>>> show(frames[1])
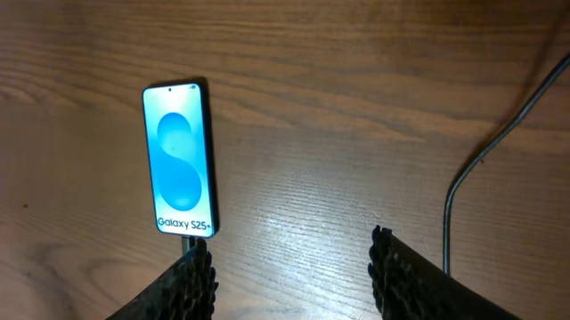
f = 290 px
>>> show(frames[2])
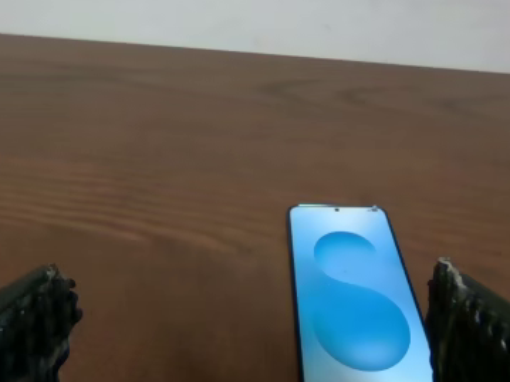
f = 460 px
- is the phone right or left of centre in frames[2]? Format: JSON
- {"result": "right"}
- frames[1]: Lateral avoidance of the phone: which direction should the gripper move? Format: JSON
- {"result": "right"}
